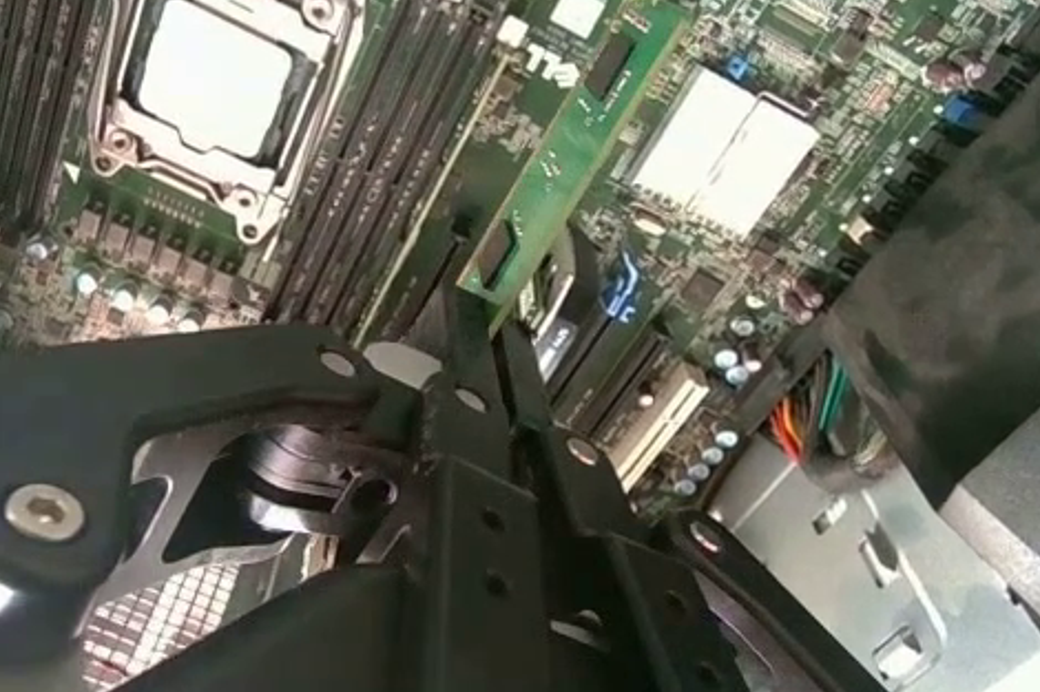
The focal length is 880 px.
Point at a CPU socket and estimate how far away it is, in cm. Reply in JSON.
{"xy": [231, 47], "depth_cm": 27.7}
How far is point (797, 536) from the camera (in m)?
0.298
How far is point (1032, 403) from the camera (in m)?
0.201
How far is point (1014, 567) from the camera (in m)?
0.201
